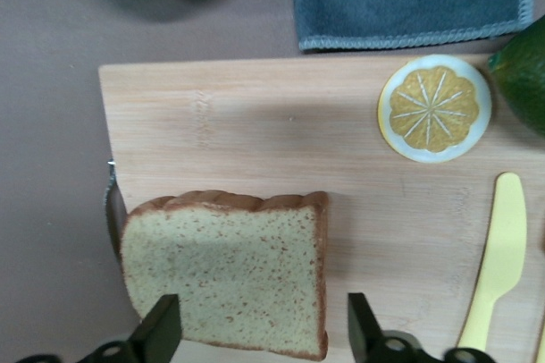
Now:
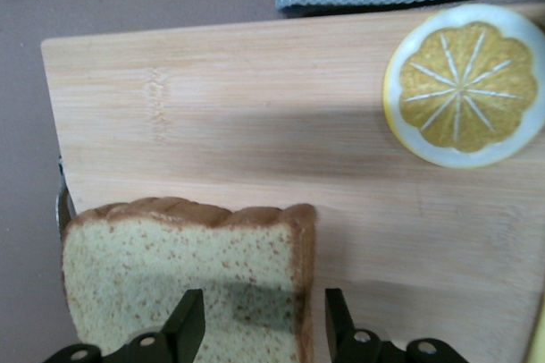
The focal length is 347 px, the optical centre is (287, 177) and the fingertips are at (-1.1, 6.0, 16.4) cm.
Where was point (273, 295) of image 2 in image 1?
[300, 259]
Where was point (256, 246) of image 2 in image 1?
[288, 223]
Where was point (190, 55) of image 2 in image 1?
[231, 81]
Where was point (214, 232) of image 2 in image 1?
[255, 215]
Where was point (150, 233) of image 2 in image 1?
[201, 219]
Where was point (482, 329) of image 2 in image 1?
[445, 273]
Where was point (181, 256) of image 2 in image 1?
[227, 234]
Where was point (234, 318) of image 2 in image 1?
[269, 279]
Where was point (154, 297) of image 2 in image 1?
[202, 268]
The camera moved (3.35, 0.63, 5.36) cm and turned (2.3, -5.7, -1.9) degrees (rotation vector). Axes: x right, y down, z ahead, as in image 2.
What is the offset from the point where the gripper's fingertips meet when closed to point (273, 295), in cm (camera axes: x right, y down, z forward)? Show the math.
In image 1: (300, 259)
Lens distortion: small
Without the rotation = (300, 259) rotated by (-2.3, 5.7, 1.9) degrees = (332, 276)
Shift in x = 332 - 273 = 59 px
Pixels from centre = 332 - 287 = 45 px
Depth = (focal length · move right - pixels from centre · move ahead) / shift = (347 · 3.35 - 45 · 5.36) / 59 = (1162.45 - 241.2) / 59 = 921.25 / 59 = 15.6 cm
Right of the camera = (x - centre x) · depth / focal length = (273 - 287) · 15.6 / 347 = -0.6 cm
Down from the camera = (y - centre y) · depth / focal length = (295 - 177) · 15.6 / 347 = 5.3 cm
From the fingertips = (right, down, depth) - fingertips = (-0.6, 5.3, 15.6) - (-1.1, 6.0, 16.4) = (0.5, -0.7, -0.8) cm
If I closed now, would that point be between the fingertips? yes
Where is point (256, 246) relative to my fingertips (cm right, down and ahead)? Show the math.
In image 1: (288, 223)
Lens distortion: small
Without the rotation = (288, 223) rotated by (-2.3, 5.7, 1.9) degrees = (321, 238)
Shift in x = 321 - 256 = 65 px
Pixels from centre = 321 - 287 = 34 px
Depth = (focal length · move right - pixels from centre · move ahead) / shift = (347 · 3.35 - 34 · 5.36) / 65 = (1162.45 - 182.24) / 65 = 980.21 / 65 = 15.1 cm
Right of the camera = (x - centre x) · depth / focal length = (256 - 287) · 15.1 / 347 = -1.3 cm
Down from the camera = (y - centre y) · depth / focal length = (246 - 177) · 15.1 / 347 = 3.0 cm
From the fingertips = (right, down, depth) - fingertips = (-1.3, 3.0, 15.1) - (-1.1, 6.0, 16.4) = (-0.2, -3.0, -1.3) cm
If I closed now, would that point be between the fingertips? no
